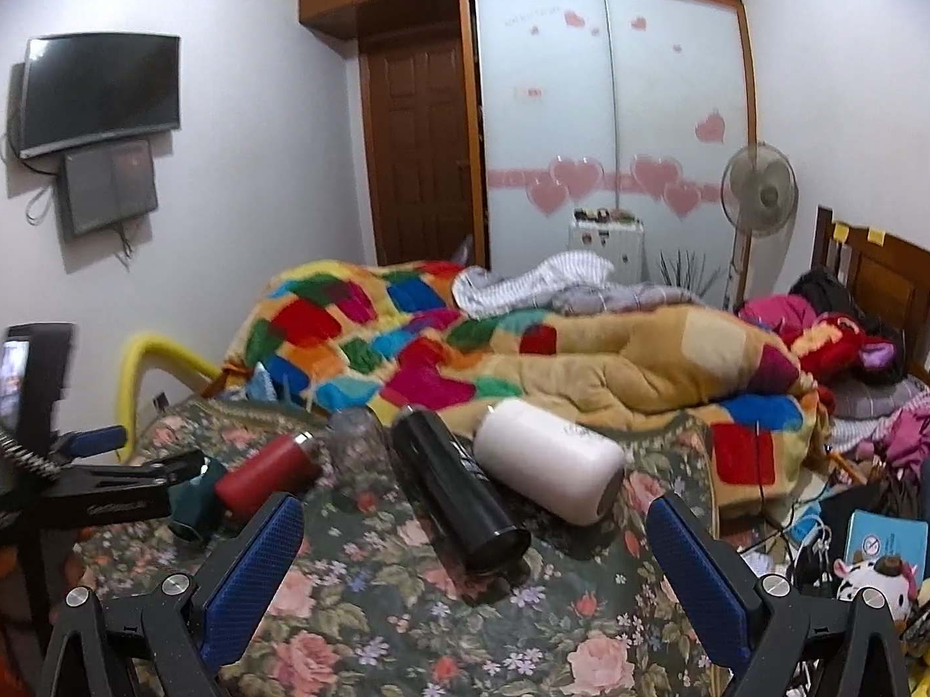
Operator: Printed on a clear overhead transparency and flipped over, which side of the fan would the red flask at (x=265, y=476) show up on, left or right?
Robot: right
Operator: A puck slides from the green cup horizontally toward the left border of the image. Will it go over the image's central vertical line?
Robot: no
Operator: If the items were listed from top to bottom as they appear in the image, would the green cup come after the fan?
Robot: yes
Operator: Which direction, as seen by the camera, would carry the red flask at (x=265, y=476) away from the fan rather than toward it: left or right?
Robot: left
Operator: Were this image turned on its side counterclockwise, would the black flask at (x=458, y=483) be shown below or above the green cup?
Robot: above
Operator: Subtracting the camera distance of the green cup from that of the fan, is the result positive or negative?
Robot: positive
